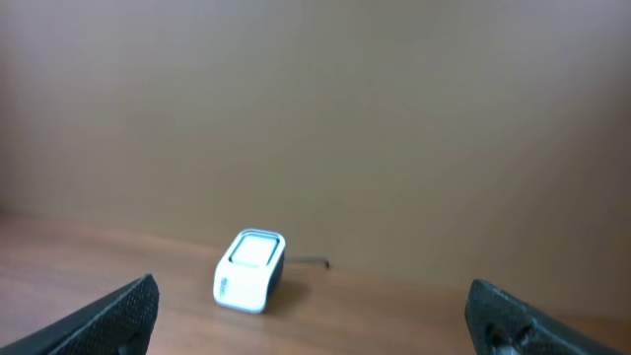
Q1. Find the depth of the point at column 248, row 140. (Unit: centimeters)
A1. 65.5

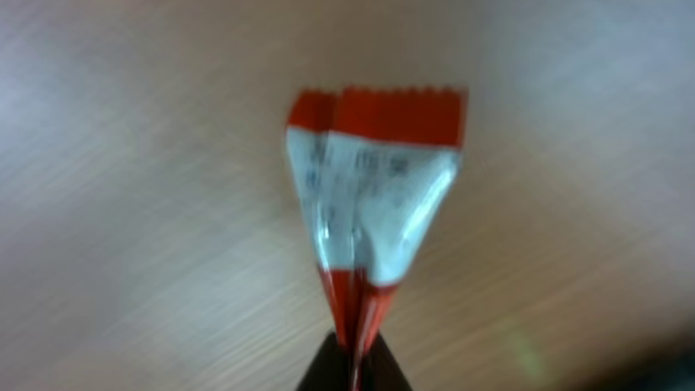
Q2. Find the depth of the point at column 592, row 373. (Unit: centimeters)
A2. 30.0

